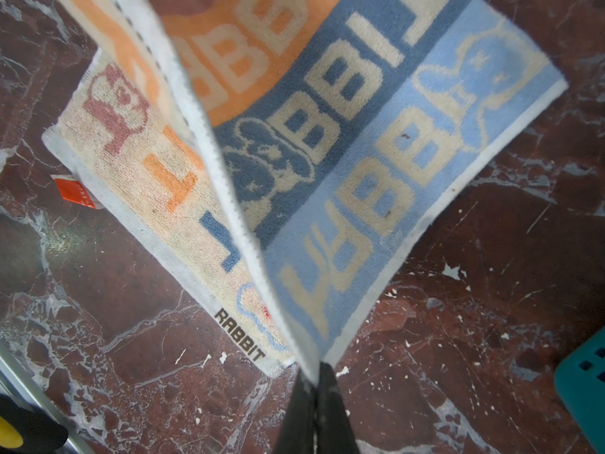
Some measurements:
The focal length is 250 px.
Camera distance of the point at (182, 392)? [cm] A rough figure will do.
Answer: 21 centimetres
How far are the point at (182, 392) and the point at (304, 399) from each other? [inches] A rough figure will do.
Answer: 7 inches
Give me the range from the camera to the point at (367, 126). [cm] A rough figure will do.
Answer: 16 centimetres
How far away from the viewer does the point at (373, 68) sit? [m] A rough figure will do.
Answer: 0.16 metres
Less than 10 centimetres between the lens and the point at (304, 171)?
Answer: No
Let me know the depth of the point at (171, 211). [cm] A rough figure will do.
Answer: 20 centimetres
